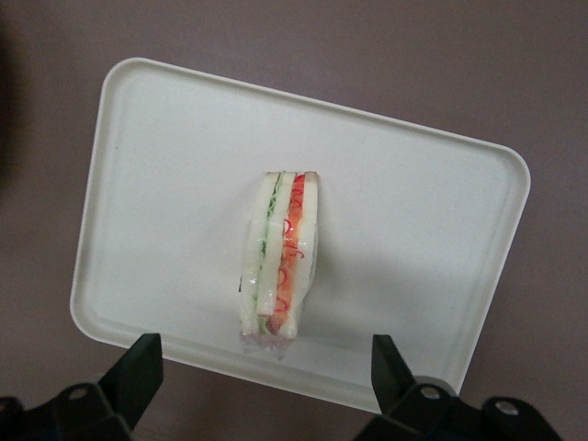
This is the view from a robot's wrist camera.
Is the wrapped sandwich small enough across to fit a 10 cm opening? yes
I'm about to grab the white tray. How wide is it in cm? around 26.8 cm
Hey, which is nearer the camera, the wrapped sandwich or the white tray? the wrapped sandwich
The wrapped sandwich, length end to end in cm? around 13.9 cm
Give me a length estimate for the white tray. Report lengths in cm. around 38.0 cm
